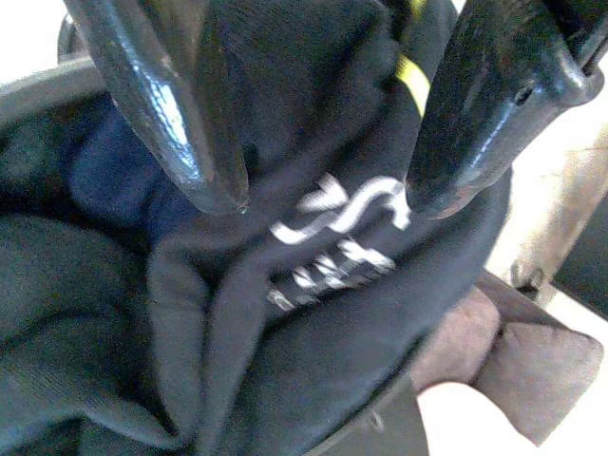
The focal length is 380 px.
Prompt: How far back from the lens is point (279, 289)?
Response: 14.8 centimeters

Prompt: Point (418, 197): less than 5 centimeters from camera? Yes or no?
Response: No

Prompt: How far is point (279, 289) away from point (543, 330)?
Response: 89.6 centimeters

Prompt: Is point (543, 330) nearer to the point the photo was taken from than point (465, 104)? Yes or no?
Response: No

